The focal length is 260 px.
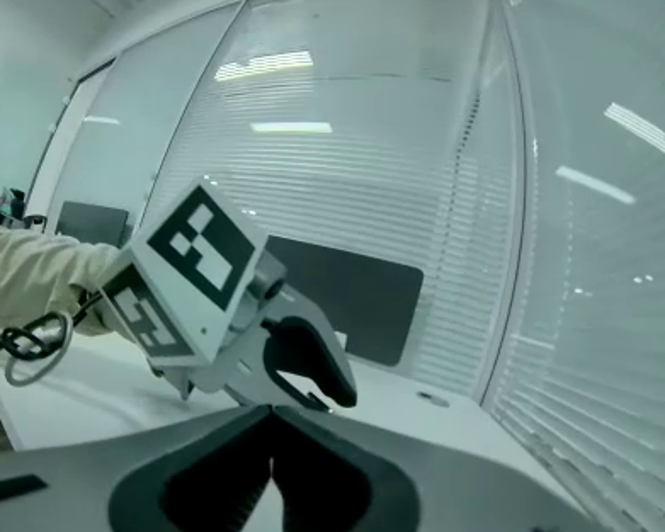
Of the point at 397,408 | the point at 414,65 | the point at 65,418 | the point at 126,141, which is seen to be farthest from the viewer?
the point at 126,141

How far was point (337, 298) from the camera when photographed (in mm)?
602

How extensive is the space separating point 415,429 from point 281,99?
3.037 ft

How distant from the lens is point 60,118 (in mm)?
1264

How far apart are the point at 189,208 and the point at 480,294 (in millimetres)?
640

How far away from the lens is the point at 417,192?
64.4cm

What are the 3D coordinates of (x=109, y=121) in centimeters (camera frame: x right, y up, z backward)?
(-117.3, 83.5, -97.4)

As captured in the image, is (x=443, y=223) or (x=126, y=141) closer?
(x=443, y=223)

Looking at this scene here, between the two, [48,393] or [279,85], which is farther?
[279,85]

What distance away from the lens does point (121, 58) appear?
1.12 meters

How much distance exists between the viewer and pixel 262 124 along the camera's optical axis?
747mm

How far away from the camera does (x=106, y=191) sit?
862 mm

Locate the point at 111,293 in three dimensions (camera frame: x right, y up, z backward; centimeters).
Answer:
(-11.5, -1.4, -10.3)

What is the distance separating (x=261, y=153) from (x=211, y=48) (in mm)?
742

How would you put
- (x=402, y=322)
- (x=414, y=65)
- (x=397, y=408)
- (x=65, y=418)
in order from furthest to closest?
(x=414, y=65) > (x=402, y=322) > (x=397, y=408) > (x=65, y=418)

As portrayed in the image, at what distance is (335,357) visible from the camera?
20.6 centimetres

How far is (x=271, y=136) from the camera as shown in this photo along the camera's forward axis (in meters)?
0.73

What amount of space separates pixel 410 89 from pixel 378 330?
0.69m

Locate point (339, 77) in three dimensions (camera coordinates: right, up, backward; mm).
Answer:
(46, 601, -734)

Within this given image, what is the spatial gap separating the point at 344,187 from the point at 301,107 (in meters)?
0.32

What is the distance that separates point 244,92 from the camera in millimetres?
789

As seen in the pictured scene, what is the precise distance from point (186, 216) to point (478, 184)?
70.4 cm

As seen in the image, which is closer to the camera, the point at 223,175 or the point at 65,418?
the point at 65,418
